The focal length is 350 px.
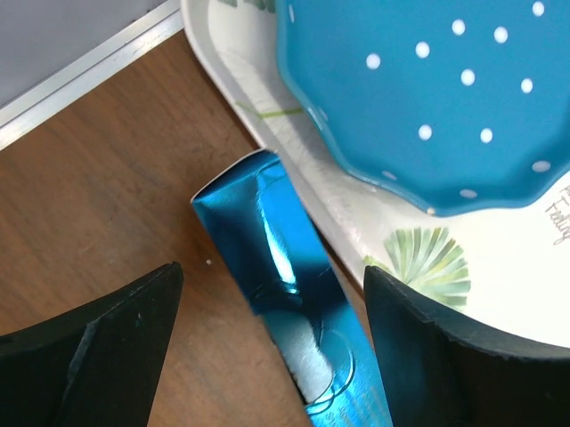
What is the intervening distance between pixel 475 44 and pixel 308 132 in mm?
100

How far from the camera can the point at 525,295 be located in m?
0.22

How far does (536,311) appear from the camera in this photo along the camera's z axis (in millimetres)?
219

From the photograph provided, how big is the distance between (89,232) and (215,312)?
0.07m

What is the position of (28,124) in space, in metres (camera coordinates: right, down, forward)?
(-0.124, -0.043, 0.162)

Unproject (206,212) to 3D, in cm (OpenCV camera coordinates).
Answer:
(-3.2, -0.2, 13.3)

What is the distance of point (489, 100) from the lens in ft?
0.61

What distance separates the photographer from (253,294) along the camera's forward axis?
140 millimetres

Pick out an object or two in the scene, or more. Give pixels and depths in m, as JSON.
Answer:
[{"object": "box", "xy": [293, 339], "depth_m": 0.145}]

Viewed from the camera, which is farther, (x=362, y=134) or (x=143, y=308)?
(x=362, y=134)

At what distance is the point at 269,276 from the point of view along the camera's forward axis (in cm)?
14.0

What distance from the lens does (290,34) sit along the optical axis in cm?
15.6

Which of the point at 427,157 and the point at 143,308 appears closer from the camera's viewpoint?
the point at 143,308

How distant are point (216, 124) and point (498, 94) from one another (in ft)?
0.50

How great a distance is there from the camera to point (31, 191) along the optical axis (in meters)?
0.16

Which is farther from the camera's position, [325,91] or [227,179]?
[325,91]

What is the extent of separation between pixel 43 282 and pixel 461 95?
0.23 m

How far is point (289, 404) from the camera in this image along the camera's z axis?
200 millimetres
